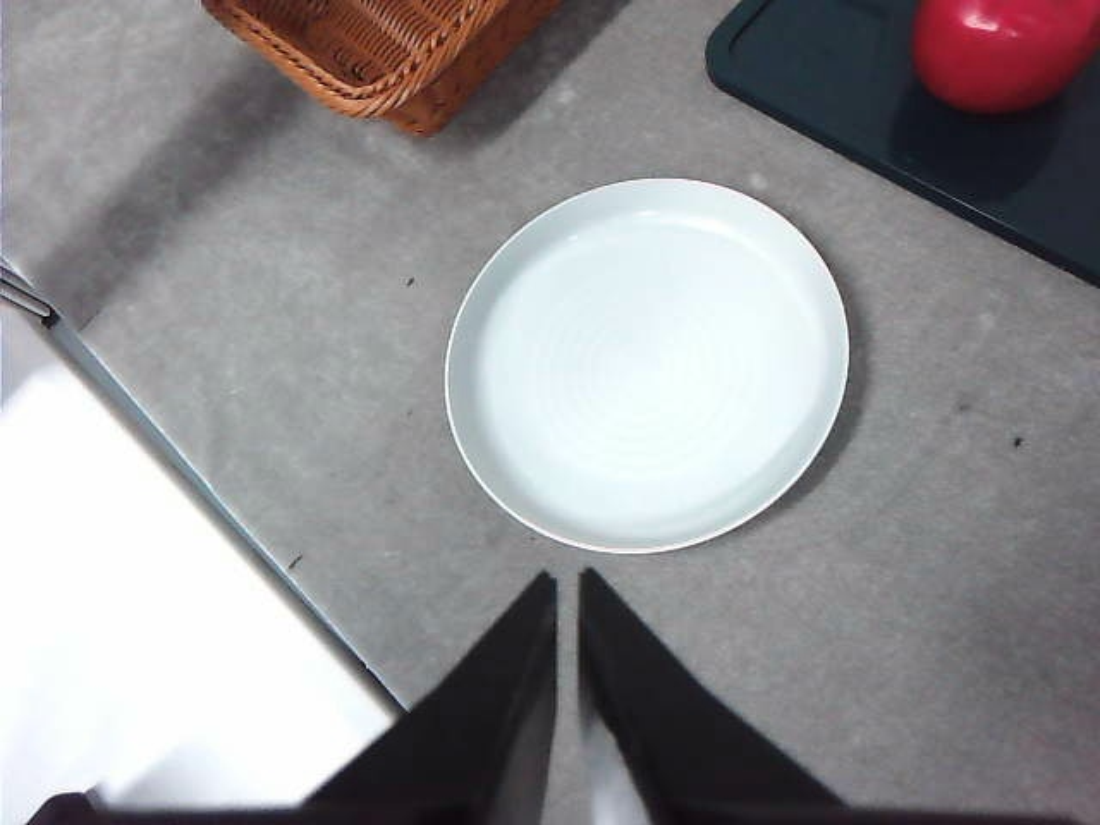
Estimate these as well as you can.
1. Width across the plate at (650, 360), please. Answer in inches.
7.3 in.
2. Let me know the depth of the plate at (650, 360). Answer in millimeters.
368 mm.
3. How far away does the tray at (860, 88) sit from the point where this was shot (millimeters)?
386 mm.
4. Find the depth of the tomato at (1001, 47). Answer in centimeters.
31.7 cm.
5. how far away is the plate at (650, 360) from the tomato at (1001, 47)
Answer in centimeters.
19.2 cm.
